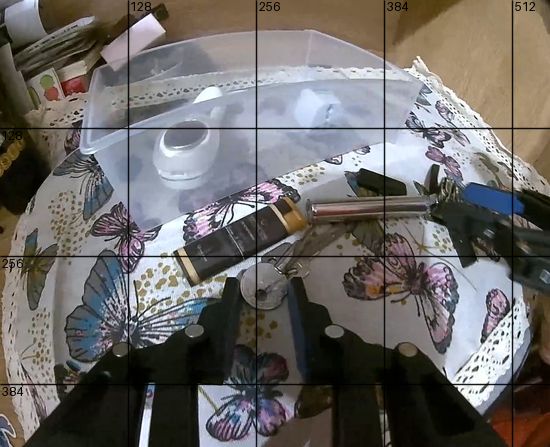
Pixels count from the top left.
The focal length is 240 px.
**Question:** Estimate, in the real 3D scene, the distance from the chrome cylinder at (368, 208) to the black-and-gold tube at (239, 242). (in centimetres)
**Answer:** Approximately 8.7 centimetres

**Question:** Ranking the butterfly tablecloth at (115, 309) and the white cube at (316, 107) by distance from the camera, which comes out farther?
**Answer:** The white cube

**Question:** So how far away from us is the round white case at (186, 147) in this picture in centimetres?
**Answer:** Approximately 10.8 centimetres

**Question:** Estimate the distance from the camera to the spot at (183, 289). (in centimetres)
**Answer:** Approximately 12.2 centimetres

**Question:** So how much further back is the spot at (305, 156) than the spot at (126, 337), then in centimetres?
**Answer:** Approximately 7.3 centimetres

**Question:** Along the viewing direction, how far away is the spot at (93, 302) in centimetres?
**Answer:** Approximately 10.7 centimetres

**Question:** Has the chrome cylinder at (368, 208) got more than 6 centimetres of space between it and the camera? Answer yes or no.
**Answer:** Yes

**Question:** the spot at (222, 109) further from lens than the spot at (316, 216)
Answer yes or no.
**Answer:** No

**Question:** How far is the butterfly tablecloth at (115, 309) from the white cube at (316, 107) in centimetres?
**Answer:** Approximately 16.8 centimetres

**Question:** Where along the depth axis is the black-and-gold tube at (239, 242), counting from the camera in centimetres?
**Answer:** Approximately 13.2 centimetres

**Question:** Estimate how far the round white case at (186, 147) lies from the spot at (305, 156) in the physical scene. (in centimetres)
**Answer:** Approximately 9.3 centimetres

